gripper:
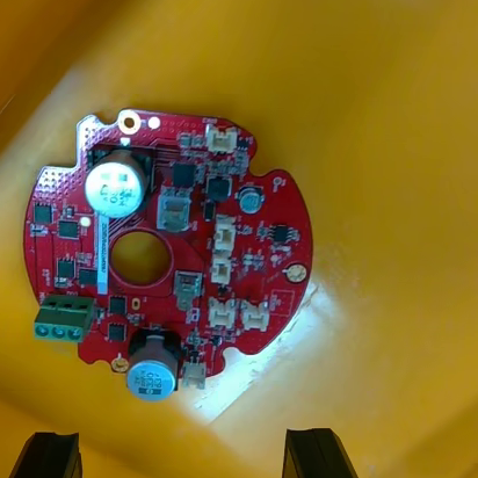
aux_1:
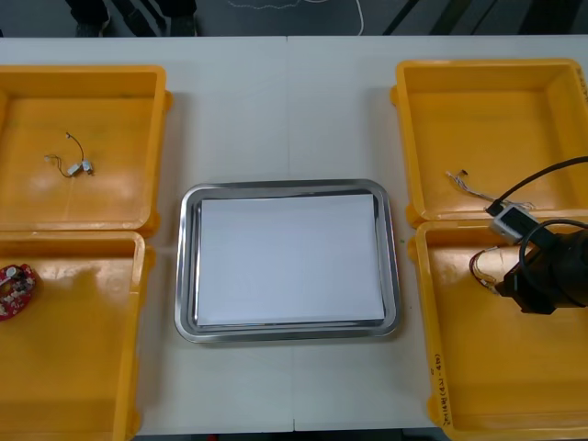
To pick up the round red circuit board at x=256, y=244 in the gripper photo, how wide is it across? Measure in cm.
9.2
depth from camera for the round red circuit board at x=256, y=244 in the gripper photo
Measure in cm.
14.0
